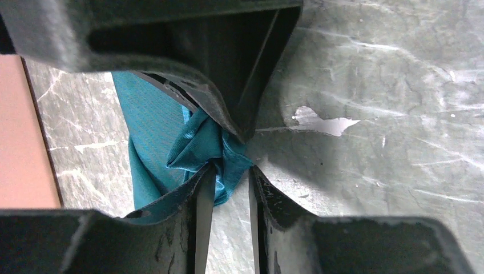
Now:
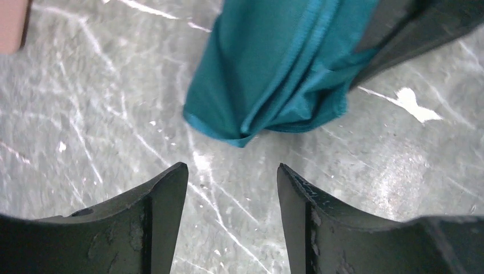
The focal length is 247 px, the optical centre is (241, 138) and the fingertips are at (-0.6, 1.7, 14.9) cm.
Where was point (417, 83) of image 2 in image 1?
[306, 96]
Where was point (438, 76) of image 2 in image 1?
[321, 78]
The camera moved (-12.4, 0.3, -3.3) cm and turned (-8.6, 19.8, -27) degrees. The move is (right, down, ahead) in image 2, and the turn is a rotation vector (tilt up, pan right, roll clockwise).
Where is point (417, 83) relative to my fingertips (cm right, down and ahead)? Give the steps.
In image 1: (306, 96)
Lens distortion: small
Without the rotation = (306, 96) rotated by (8.6, -19.8, 27) degrees = (243, 75)
Disparity in x = 243 - 417 = -174 px
Pixels from centre = 243 - 241 = 2 px
Depth = (focal length * move right - pixels from centre * move ahead) / disparity = (247 * (-12.4) - 2 * (-3.3)) / (-174) = (-3062.8 - (-6.6)) / (-174) = -3056.2 / (-174) = 17.6 cm
Right of the camera ≈ 12.7 cm
Down from the camera ≈ -4.0 cm
From the fingertips = (right, down, depth) - fingertips = (12.7, -4.0, 17.6) - (-0.6, 1.7, 14.9) = (13.3, -5.7, 2.7) cm
Between the fingers? no
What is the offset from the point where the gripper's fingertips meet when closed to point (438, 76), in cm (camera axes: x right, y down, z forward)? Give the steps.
In image 1: (321, 78)
Lens distortion: small
Without the rotation = (321, 78) rotated by (8.6, -19.8, 27) degrees = (263, 67)
Disparity in x = 263 - 438 = -175 px
Pixels from centre = 263 - 241 = 22 px
Depth = (focal length * move right - pixels from centre * move ahead) / disparity = (247 * (-12.4) - 22 * (-3.3)) / (-175) = (-3062.8 - (-72.6)) / (-175) = -2990.2 / (-175) = 17.1 cm
Right of the camera ≈ 13.8 cm
Down from the camera ≈ -4.3 cm
From the fingertips = (right, down, depth) - fingertips = (13.8, -4.3, 17.1) - (-0.6, 1.7, 14.9) = (14.4, -6.0, 2.2) cm
Between the fingers? no
